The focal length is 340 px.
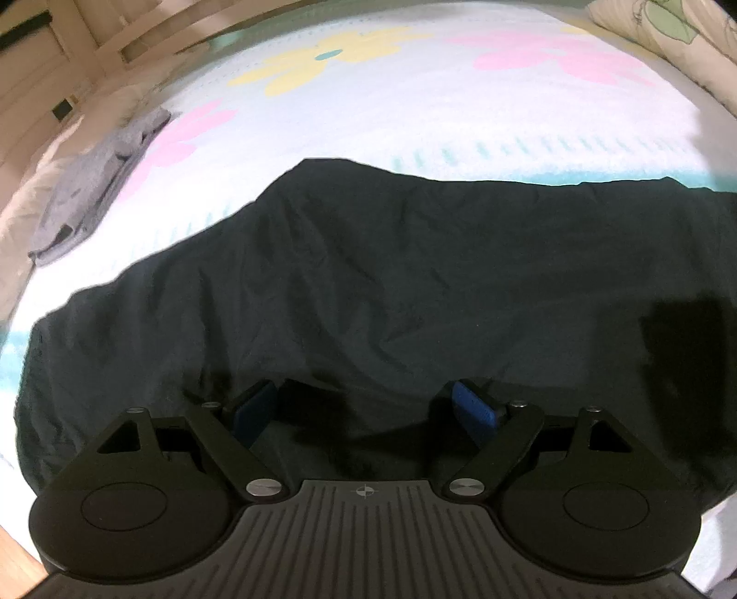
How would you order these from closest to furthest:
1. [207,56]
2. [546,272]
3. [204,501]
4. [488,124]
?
[204,501] → [546,272] → [488,124] → [207,56]

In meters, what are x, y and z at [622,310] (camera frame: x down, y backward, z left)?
(0.001, -0.134, -0.125)

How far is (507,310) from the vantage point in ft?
0.485

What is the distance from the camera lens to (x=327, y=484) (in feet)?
0.208

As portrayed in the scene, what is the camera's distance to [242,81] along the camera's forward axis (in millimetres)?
481

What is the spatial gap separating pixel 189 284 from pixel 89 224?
33.8 cm

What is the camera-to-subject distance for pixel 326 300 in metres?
0.166

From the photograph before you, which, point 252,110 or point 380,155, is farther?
point 252,110

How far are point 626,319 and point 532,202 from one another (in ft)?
0.279

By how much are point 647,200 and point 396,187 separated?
17.0cm

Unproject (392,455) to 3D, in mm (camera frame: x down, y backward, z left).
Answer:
(57, -125, -10)

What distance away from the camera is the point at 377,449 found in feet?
0.415

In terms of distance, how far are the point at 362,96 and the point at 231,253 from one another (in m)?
0.266

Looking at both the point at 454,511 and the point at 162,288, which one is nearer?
the point at 454,511

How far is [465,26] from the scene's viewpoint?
1.436ft

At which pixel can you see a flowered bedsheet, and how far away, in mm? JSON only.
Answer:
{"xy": [414, 91], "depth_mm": 313}

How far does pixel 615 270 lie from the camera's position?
146 millimetres

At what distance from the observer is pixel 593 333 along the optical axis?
0.131 m
